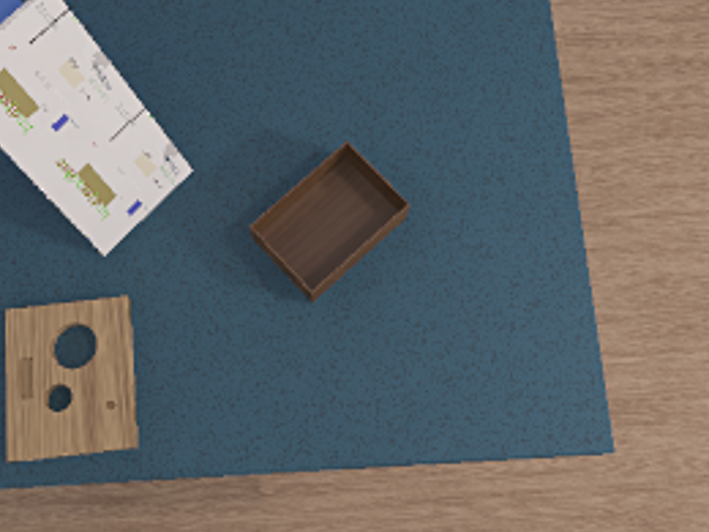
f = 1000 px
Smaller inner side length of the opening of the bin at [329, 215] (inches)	3
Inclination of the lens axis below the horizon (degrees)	76
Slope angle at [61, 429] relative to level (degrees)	0
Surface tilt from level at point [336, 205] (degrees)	0
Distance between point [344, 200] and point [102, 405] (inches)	11
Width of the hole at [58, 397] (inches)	1
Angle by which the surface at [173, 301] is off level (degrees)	0
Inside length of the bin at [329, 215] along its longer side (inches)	4
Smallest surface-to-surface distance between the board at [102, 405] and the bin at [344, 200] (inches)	5
